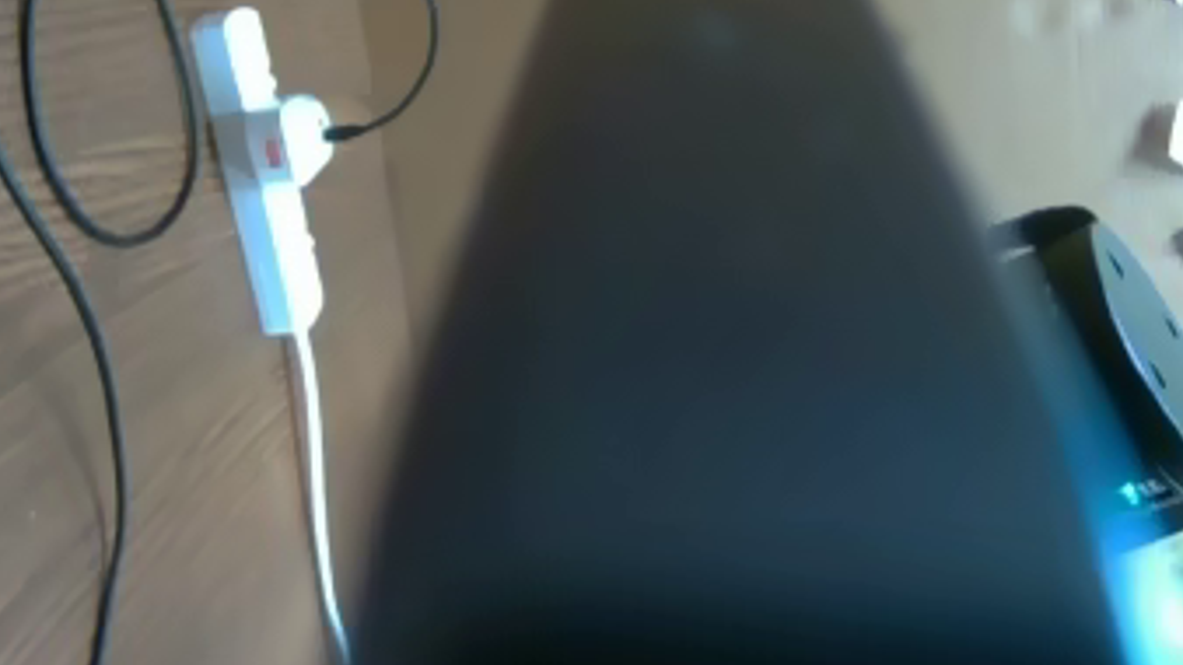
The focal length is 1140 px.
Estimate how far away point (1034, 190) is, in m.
1.03
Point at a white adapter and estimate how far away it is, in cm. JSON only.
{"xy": [271, 131], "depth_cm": 68.1}
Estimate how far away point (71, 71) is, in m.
0.54
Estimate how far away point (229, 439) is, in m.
0.67
